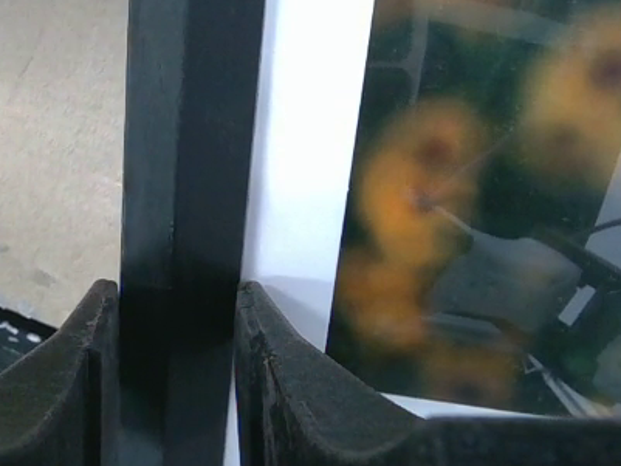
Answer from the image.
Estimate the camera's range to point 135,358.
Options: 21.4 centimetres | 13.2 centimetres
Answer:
13.2 centimetres
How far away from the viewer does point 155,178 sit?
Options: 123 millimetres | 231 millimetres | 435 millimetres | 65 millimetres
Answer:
123 millimetres
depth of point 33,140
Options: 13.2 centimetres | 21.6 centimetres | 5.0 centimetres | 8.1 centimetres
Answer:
21.6 centimetres
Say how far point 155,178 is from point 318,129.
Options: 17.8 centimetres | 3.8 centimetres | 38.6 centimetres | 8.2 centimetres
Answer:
3.8 centimetres
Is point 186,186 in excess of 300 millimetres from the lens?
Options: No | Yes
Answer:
No
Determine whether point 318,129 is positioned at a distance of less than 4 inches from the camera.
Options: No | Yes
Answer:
No
